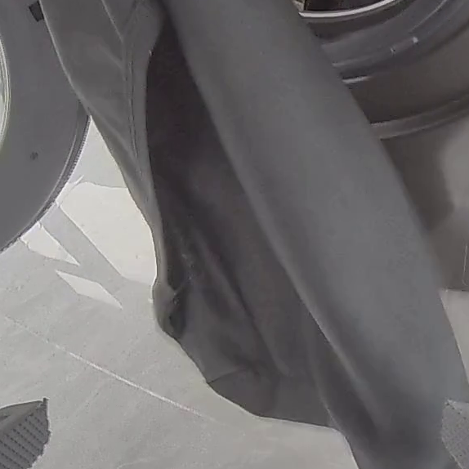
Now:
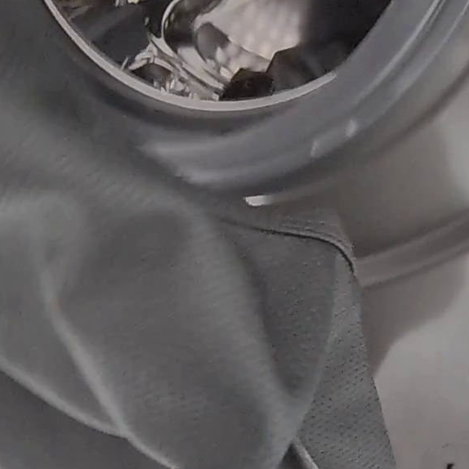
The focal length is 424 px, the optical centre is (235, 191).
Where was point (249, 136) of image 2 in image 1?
[347, 42]
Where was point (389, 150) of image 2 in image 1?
[435, 51]
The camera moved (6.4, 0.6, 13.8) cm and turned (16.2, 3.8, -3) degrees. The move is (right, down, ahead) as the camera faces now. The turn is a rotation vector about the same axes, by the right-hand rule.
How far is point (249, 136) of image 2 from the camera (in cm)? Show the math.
In image 1: (347, 42)
Lens distortion: too large to triangulate
Depth by eye ≈ 19.3 cm
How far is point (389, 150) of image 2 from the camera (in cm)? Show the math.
In image 1: (435, 51)
Lens distortion: too large to triangulate
Depth by eye ≈ 16.6 cm
